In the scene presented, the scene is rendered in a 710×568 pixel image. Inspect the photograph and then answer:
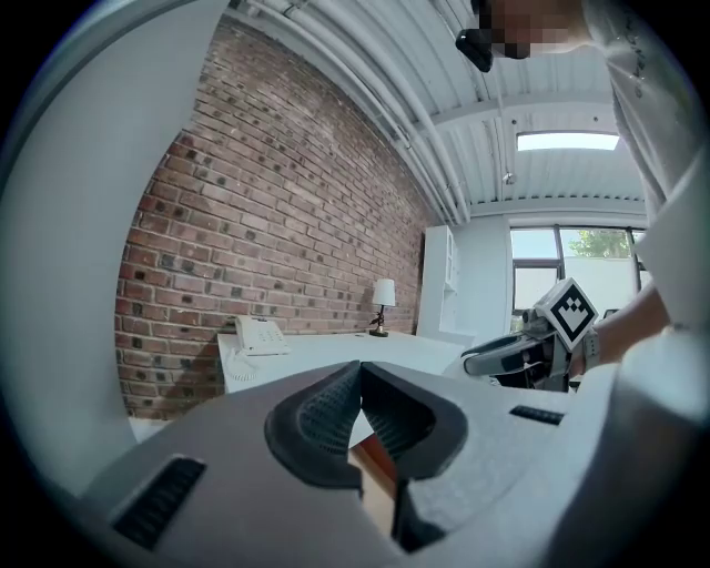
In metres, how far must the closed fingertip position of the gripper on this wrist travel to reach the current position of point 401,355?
0.684

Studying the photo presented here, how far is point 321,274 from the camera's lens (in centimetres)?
87.7

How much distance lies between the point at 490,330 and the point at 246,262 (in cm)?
307.5

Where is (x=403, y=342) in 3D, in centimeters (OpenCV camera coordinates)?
(28.7, 37.9, 98.4)

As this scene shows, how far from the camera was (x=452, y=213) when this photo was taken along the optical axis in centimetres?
248.6

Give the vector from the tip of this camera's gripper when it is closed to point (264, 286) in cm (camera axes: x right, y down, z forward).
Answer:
(-40.0, -2.9, 54.8)

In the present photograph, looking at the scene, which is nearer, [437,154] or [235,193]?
[235,193]

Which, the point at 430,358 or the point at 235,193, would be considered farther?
the point at 430,358

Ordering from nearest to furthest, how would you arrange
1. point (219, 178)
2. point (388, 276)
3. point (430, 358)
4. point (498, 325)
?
point (219, 178), point (430, 358), point (388, 276), point (498, 325)

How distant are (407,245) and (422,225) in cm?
52.8

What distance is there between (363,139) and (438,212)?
1.893 meters

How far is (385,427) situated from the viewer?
72 millimetres

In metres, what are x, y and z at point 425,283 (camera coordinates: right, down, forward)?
(0.741, 0.025, 1.737)

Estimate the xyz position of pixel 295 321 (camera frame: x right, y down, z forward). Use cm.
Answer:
(-29.5, 19.3, 76.8)

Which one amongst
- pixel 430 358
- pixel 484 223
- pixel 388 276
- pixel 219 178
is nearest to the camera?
pixel 219 178

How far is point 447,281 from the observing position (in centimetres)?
169.8

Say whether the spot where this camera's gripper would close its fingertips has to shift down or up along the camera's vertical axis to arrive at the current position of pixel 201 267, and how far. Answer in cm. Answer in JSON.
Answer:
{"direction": "up", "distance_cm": 10.1}

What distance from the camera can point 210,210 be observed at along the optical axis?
1.561ft

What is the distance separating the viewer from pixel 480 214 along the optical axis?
243.4 cm

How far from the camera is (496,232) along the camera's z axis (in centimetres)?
230.3

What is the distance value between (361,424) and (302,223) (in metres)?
0.805

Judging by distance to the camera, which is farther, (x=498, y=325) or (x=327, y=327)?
(x=498, y=325)

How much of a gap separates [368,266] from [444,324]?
1.423 m

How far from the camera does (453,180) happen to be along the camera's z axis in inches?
67.29

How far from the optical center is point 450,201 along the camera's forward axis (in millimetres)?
2076

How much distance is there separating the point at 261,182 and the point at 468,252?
3.017 metres

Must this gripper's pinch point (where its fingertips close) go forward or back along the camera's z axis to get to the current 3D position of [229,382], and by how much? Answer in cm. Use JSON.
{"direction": "forward", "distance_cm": 15.5}
